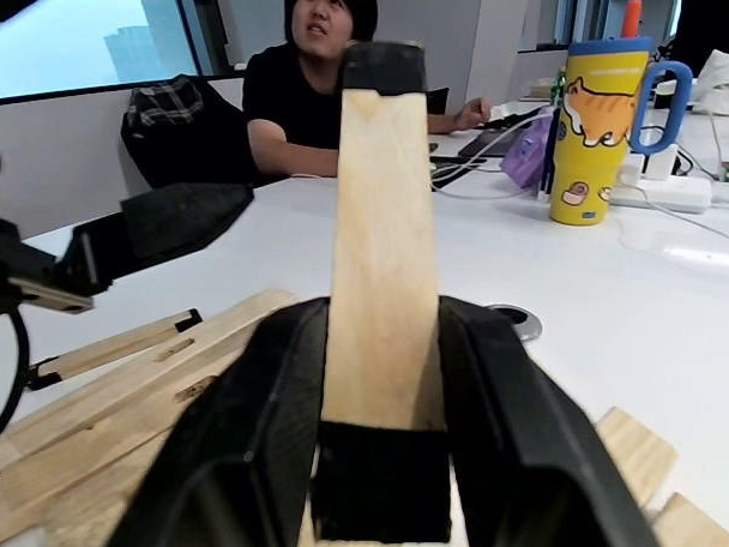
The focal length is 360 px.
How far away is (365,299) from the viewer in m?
0.091

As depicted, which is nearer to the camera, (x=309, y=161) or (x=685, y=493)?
(x=685, y=493)

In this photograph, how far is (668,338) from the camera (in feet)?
0.905

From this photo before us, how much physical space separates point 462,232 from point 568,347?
253 millimetres

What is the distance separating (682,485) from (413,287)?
20.2 centimetres

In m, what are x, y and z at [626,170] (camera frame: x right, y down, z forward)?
(0.357, -0.139, 0.499)

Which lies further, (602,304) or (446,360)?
(602,304)

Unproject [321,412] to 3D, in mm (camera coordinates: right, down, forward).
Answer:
(-10, 31, 81)

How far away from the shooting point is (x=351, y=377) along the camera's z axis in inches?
3.27

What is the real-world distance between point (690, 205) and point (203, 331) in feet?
2.026

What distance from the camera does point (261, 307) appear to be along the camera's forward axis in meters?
0.329

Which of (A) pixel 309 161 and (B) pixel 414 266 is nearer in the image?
(B) pixel 414 266

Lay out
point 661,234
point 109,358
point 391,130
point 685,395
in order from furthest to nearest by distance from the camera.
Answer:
point 661,234 > point 109,358 > point 685,395 > point 391,130

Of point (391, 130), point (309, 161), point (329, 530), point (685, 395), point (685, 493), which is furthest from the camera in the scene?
point (309, 161)

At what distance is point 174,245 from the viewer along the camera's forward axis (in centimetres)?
14.5

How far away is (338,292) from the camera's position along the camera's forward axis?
9.2 centimetres

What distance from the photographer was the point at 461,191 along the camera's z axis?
672 mm

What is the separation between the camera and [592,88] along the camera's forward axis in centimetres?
41.3

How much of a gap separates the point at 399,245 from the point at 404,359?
0.100 feet

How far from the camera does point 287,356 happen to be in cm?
6.5

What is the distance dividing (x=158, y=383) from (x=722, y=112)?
5.243 ft

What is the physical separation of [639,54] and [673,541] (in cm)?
44.9

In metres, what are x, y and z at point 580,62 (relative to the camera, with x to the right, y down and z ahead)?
(0.241, -0.233, 0.415)
